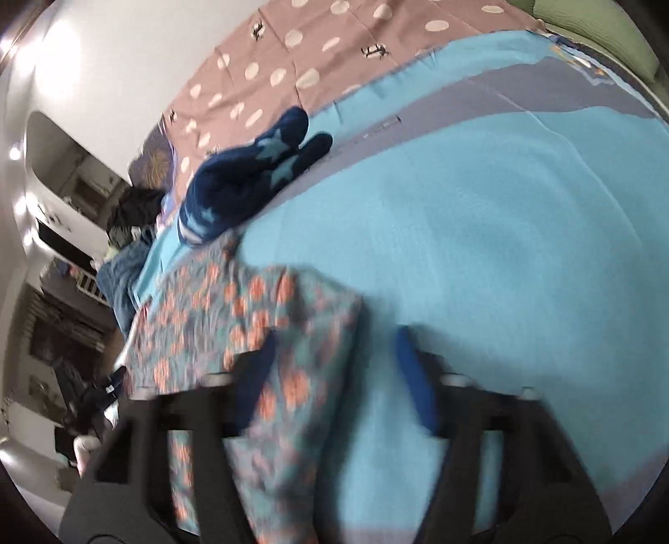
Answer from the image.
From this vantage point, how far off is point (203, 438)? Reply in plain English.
It's 5.1 cm away.
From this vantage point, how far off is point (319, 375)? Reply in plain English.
It's 11.5 cm away.
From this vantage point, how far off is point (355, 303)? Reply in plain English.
It's 13.5 cm away.
